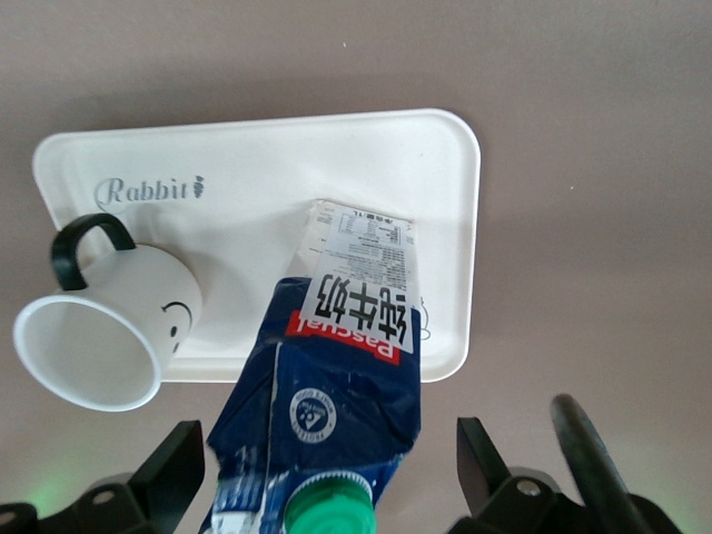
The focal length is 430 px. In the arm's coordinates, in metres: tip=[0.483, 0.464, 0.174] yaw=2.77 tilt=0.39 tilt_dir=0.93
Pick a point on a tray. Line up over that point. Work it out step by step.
Tray: pixel (445, 155)
Where the gripper would land: (330, 425)
Offset right in the image ≈ 0.052 m
Offset up in the image ≈ 0.062 m
Image right, in the arm's axes = (cos(yaw), sin(yaw)) = (cos(2.77), sin(2.77)) = (-0.932, 0.363)
Image up, in the arm's axes = (-sin(yaw), cos(yaw)) = (-0.363, -0.932)
Move = offset right * image right + offset up * image up = 0.052 * (-0.932, 0.363) + 0.062 * (-0.363, -0.932) = (-0.071, -0.039) m
Target = tip + move = (0.483, 0.464) + (-0.071, -0.039) = (0.412, 0.425) m
Distance to move = sqrt((-0.071)^2 + (-0.039)^2) = 0.081 m
Lined up to begin with (within 0.02 m)? 0.081 >= 0.02, so no
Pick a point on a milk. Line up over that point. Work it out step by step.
Milk: pixel (335, 367)
Where the gripper would land: (330, 425)
Offset right in the image ≈ 0.002 m
Offset up in the image ≈ 0.022 m
Image right, in the arm's axes = (cos(yaw), sin(yaw)) = (cos(2.77), sin(2.77)) = (-0.932, 0.363)
Image up, in the arm's axes = (-sin(yaw), cos(yaw)) = (-0.363, -0.932)
Move = offset right * image right + offset up * image up = 0.002 * (-0.932, 0.363) + 0.022 * (-0.363, -0.932) = (-0.010, -0.020) m
Target = tip + move = (0.483, 0.464) + (-0.010, -0.020) = (0.473, 0.444) m
Distance to move = sqrt((-0.010)^2 + (-0.020)^2) = 0.022 m
Lined up to begin with (within 0.02 m)? 0.022 >= 0.02, so no
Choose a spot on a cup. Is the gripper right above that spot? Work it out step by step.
Cup: pixel (107, 335)
Where the gripper would land: (330, 425)
Offset right in the image ≈ -0.186 m
Offset up in the image ≈ -0.060 m (as if seen from straight overhead; perspective puts the point's pixel above the landing spot)
Image right, in the arm's axes = (cos(yaw), sin(yaw)) = (cos(2.77), sin(2.77)) = (-0.932, 0.363)
Image up, in the arm's axes = (-sin(yaw), cos(yaw)) = (-0.363, -0.932)
Move = offset right * image right + offset up * image up = -0.186 * (-0.932, 0.363) + (-0.060) * (-0.363, -0.932) = (0.195, -0.012) m
Target = tip + move = (0.483, 0.464) + (0.195, -0.012) = (0.678, 0.452) m
Distance to move = sqrt(0.195^2 + (-0.012)^2) = 0.195 m
Lined up (within 0.02 m)? 0.195 >= 0.02, so no
